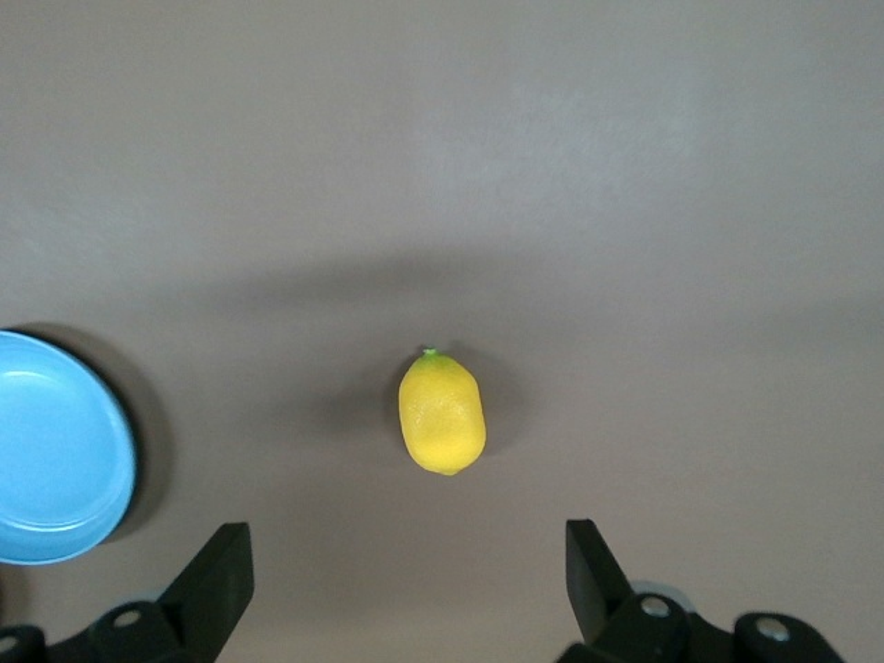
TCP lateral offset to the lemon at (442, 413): Right by 1 cm.
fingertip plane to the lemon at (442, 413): 20 cm.
